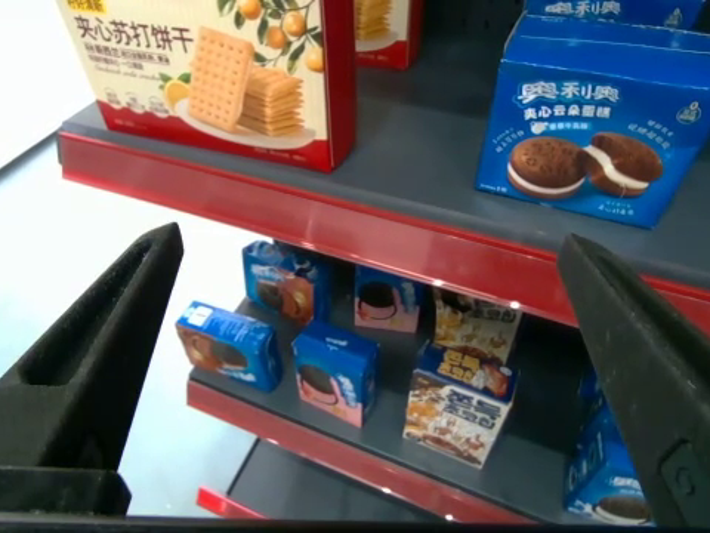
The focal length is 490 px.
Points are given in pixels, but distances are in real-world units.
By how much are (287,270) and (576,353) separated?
0.440m

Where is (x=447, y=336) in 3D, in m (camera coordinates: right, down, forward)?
(0.130, 0.099, 0.692)

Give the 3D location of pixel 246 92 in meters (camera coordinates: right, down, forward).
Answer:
(-0.073, -0.117, 0.324)

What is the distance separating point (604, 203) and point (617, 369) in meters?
0.238

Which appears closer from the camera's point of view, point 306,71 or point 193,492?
point 306,71

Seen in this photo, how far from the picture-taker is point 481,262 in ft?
1.032

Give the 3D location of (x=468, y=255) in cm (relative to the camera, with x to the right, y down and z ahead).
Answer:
(7.2, -0.7, 31.6)

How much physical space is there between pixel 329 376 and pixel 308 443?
12.5 cm

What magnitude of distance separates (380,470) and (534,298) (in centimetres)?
40.4

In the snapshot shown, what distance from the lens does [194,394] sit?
706mm

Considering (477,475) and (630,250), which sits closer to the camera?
(630,250)

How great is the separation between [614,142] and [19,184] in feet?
6.536

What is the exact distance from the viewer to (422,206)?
326 mm

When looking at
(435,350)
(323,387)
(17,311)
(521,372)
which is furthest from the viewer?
(17,311)

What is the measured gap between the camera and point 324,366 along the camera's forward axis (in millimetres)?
584

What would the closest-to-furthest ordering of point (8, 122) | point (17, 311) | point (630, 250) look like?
point (630, 250) → point (17, 311) → point (8, 122)

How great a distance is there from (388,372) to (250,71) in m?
0.487

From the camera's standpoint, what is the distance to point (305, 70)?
11.86 inches

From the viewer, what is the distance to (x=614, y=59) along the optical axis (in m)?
0.269

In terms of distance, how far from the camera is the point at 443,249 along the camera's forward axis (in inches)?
12.63

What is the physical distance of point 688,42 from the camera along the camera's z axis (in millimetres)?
276

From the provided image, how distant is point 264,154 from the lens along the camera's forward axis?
0.357 m

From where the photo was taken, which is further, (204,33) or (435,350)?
(435,350)
